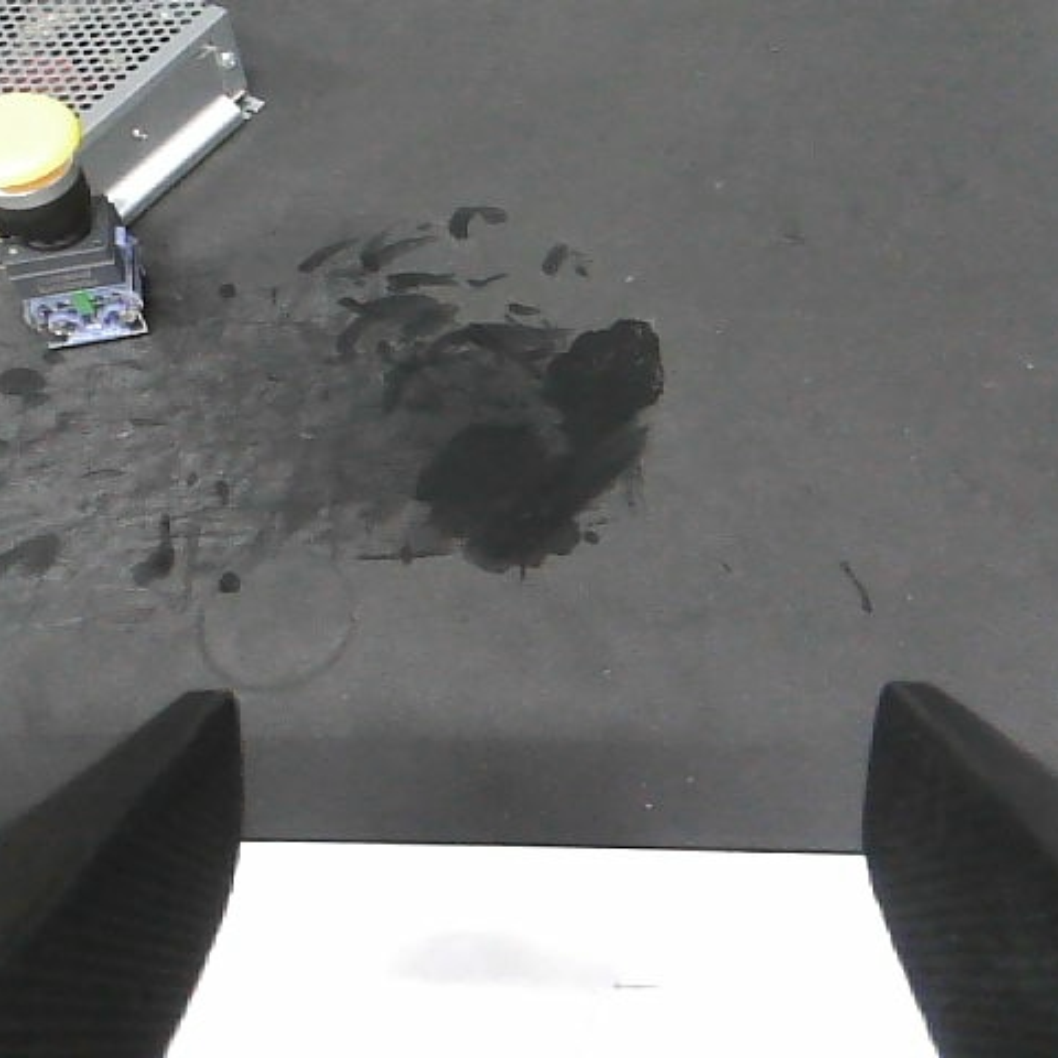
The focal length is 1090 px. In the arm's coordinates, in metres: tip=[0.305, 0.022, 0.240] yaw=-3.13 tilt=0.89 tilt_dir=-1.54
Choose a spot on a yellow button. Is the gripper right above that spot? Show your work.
Yellow button: pixel (16, 137)
Going straight down, the gripper lands at: (556, 950)
Offset right in the image ≈ -0.159 m
Offset up in the image ≈ 0.213 m
Image right, in the arm's axes = (cos(yaw), sin(yaw)) = (cos(-3.13), sin(-3.13)) = (-1.000, -0.012)
Image up, in the arm's axes = (-sin(yaw), cos(yaw)) = (0.012, -1.000)
Move = offset right * image right + offset up * image up = -0.159 * (-1.000, -0.012) + 0.213 * (0.012, -1.000) = (0.162, -0.211) m
Target = tip + move = (0.305, 0.022) + (0.162, -0.211) = (0.467, -0.189) m
Length of the move = sqrt(0.162^2 + (-0.211)^2) = 0.266 m
Lined up (within 0.02 m)? 0.266 >= 0.02, so no
